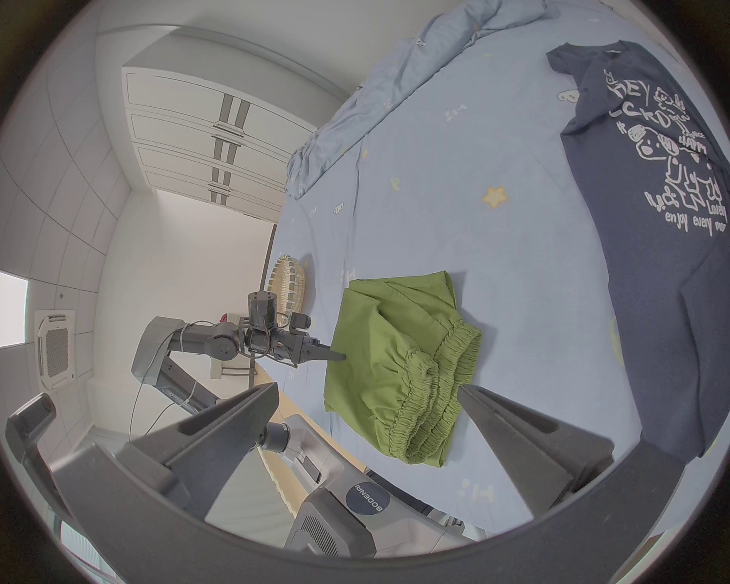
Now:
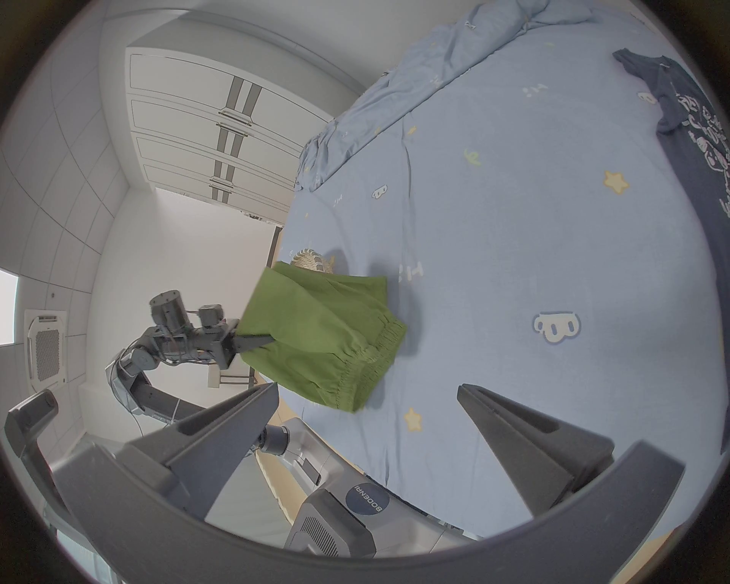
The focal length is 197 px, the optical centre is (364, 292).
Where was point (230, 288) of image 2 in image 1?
[233, 284]
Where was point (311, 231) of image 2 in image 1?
[294, 237]
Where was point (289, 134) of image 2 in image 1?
[278, 144]
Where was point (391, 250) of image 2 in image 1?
[339, 257]
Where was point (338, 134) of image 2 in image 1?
[316, 148]
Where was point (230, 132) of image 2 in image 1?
[225, 143]
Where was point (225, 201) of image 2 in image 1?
[223, 203]
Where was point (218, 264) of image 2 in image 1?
[219, 262]
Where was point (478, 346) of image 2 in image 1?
hidden
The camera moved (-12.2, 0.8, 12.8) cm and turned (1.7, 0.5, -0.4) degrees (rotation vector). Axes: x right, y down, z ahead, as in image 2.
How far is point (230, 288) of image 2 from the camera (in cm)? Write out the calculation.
In image 1: (233, 284)
Lens distortion: too large to triangulate
Depth ≈ 291.0 cm
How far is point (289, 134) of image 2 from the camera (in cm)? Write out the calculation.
In image 1: (278, 144)
Lens distortion: too large to triangulate
Depth ≈ 105.6 cm
